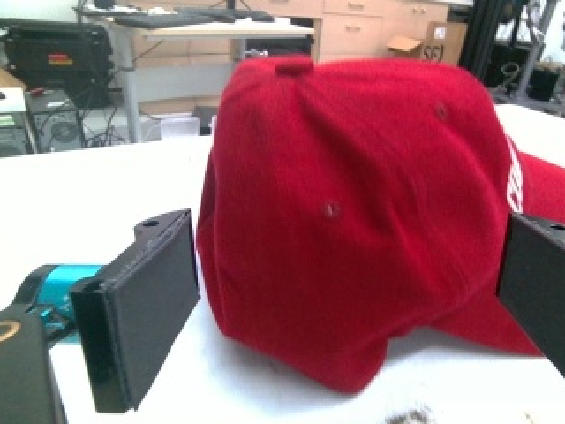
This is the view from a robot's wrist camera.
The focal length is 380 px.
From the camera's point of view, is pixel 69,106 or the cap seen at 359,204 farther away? I think pixel 69,106.
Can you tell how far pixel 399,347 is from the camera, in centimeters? About 19.2 centimeters.
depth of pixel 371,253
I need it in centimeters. Maybe 13.9 centimeters.
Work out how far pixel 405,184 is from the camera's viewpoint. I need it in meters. It's 0.141 meters away.
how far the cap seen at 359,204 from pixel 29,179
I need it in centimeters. 30.4 centimeters
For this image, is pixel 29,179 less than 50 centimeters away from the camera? Yes
